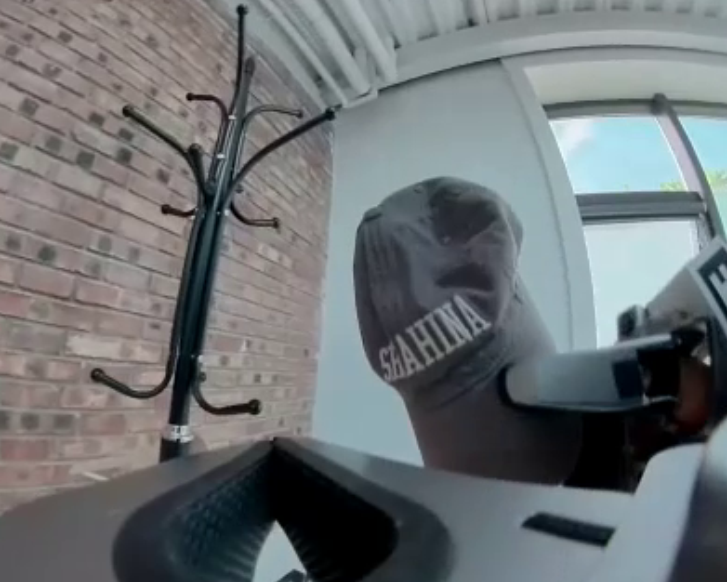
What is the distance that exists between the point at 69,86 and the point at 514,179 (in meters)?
1.771

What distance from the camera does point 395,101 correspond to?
67.10 inches

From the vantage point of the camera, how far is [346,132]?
176.4cm

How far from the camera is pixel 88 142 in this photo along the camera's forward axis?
1.396ft

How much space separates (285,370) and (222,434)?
0.409m

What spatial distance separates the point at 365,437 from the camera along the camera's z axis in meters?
1.286

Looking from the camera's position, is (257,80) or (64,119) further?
(257,80)

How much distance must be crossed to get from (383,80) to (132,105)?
142.9cm

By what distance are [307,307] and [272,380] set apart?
1.371 ft

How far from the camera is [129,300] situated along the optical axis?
536 mm

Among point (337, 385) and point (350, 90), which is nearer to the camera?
point (337, 385)

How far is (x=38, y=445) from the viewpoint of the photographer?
0.282 metres

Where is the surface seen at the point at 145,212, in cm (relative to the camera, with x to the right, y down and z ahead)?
(-56.7, -22.4, 58.9)

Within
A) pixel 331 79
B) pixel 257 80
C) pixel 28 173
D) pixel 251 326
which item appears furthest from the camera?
pixel 331 79

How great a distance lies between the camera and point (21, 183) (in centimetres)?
28.5

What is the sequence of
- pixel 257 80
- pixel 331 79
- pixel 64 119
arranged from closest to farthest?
pixel 64 119 < pixel 257 80 < pixel 331 79

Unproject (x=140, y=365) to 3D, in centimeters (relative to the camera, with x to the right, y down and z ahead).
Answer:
(-55.8, 19.5, 55.1)

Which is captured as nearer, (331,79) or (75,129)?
(75,129)

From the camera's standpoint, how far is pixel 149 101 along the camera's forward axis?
1.920 feet

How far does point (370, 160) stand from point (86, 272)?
5.181 ft

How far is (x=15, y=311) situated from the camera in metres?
0.280

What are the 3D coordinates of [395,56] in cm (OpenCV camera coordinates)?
(28.2, -142.4, 151.0)

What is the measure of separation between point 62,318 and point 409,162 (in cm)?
169.5
